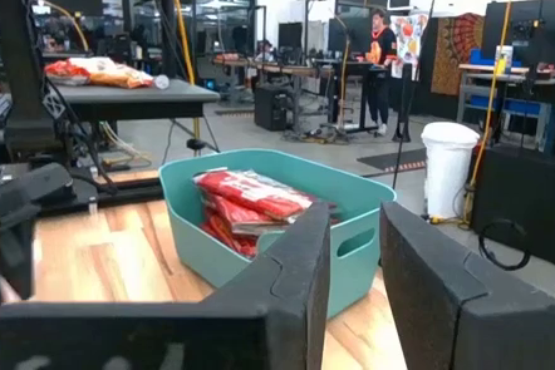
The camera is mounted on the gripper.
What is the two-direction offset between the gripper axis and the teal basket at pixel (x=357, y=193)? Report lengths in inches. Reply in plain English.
To center the teal basket at pixel (x=357, y=193) on the tool axis, the gripper moves 1.4 inches to the right and 7.2 inches down.
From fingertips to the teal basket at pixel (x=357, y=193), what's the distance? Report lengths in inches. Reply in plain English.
The Euclidean distance from the gripper fingertips to the teal basket at pixel (x=357, y=193) is 16.1 inches.
